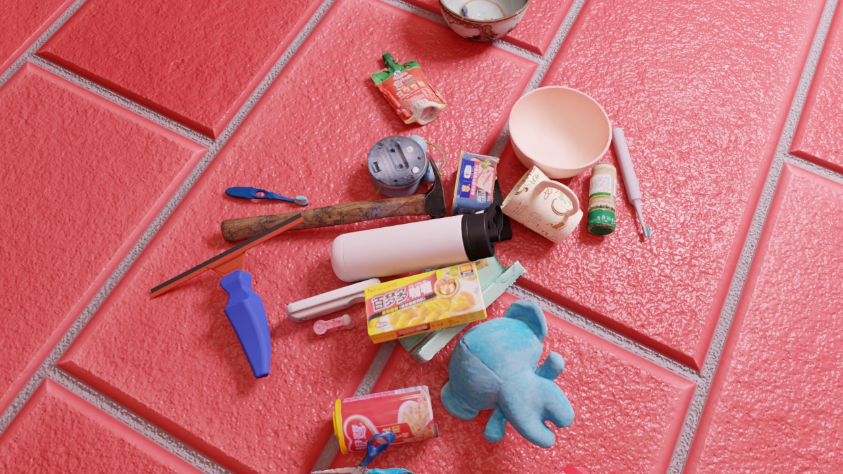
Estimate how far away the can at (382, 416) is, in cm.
76.2
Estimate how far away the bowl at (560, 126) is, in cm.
92.2
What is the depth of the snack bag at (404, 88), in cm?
99.3
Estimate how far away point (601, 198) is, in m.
0.88
